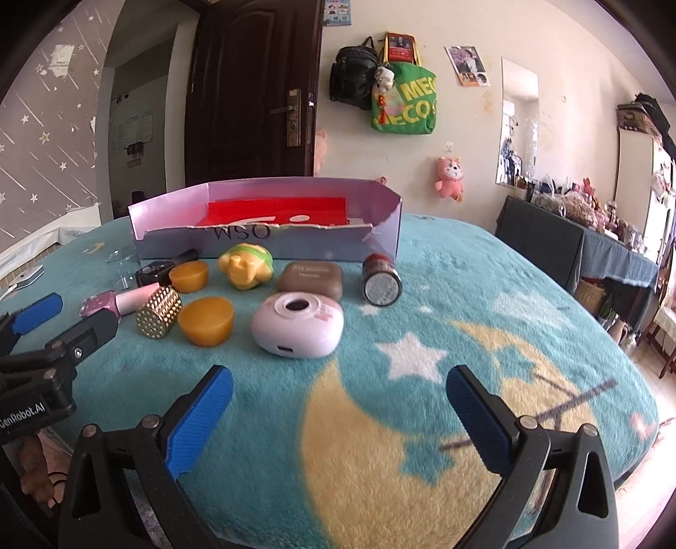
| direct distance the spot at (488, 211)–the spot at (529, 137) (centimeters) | 61 |
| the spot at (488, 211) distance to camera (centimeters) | 131 |
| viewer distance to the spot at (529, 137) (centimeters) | 105 |
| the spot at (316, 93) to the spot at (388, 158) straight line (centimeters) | 52 |
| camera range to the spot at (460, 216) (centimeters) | 134 |
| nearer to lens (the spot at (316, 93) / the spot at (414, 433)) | spot at (414, 433) |
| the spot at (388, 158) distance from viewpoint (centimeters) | 122 |
